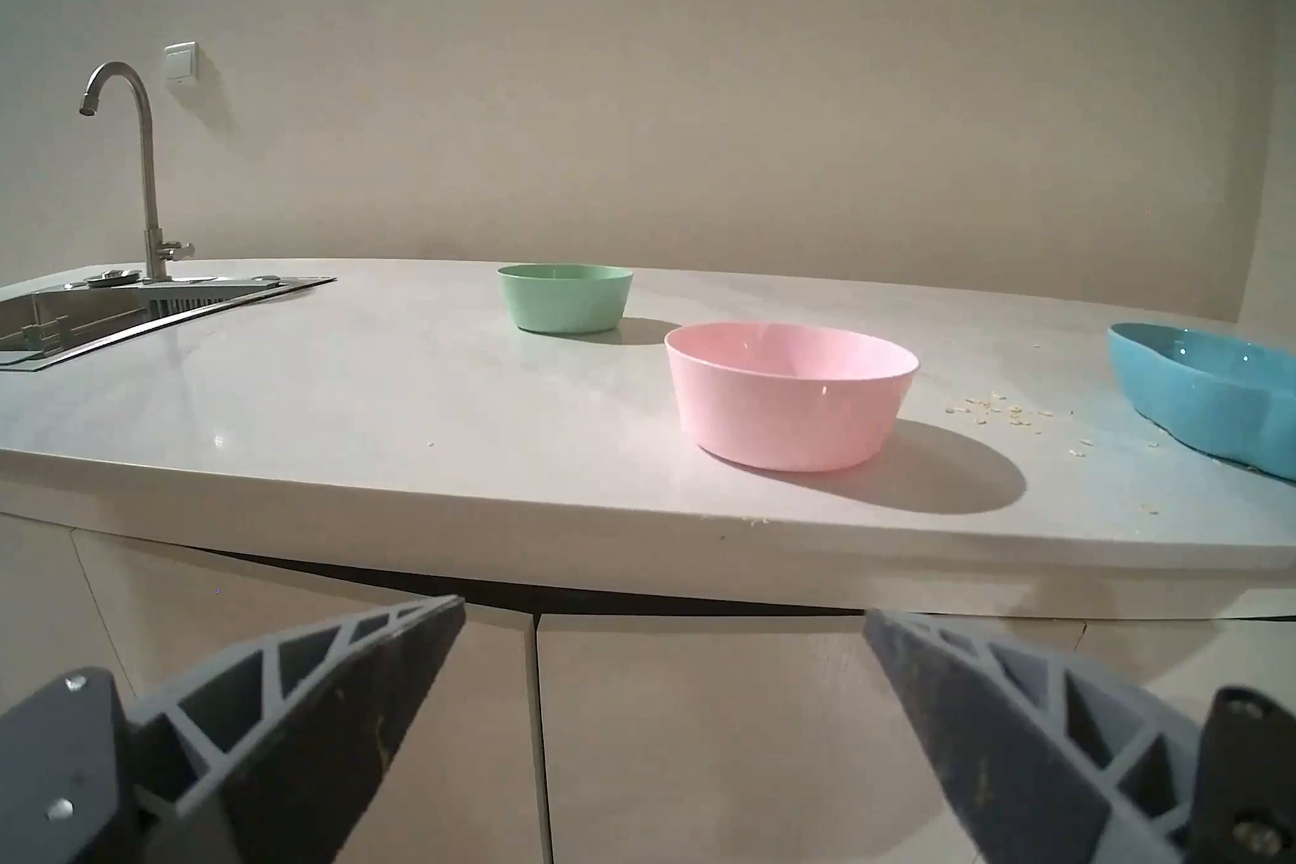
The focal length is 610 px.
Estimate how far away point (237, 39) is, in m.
0.975
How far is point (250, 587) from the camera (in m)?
0.279
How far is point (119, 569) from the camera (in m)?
0.284
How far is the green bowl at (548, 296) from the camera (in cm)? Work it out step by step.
True size ≈ 10.1 cm
Opposite edges: (504, 298), (626, 298)
Size in the image = 626 − 504 = 122 px
Distance from the camera = focal length × true size / size in the image = 610 × 10.1 / 122 = 50.5 cm
